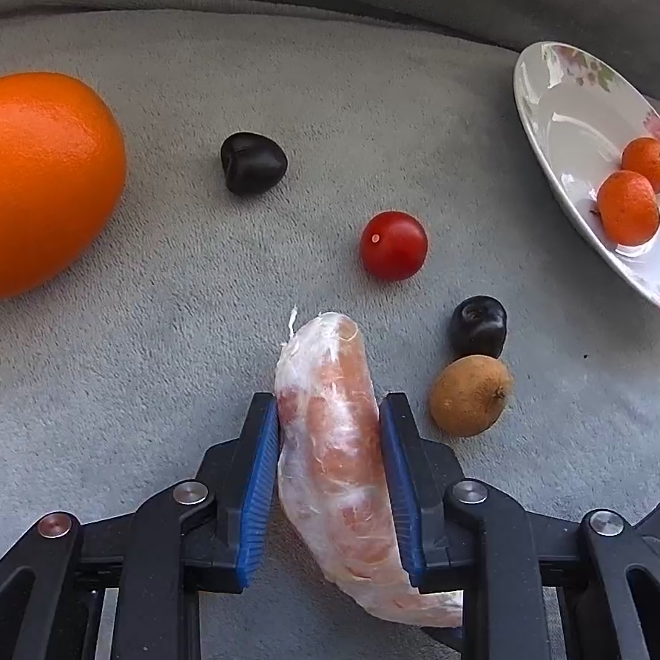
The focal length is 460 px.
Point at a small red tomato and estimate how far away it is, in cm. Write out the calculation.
Location: (394, 243)
Edge pixels: (359, 246), (428, 246)
Size in pixels = 428 - 359 = 69 px
Physical size ≈ 2.5 cm
Depth = focal length × physical size / size in pixels = 460 × 2.5 / 69 = 16.7 cm
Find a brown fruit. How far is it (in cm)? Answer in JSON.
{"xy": [468, 397], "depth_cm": 13.9}
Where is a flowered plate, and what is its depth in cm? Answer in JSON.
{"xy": [579, 110], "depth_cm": 24.1}
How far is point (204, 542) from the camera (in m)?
0.069
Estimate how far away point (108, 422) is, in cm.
12.4
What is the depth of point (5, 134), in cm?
9.1
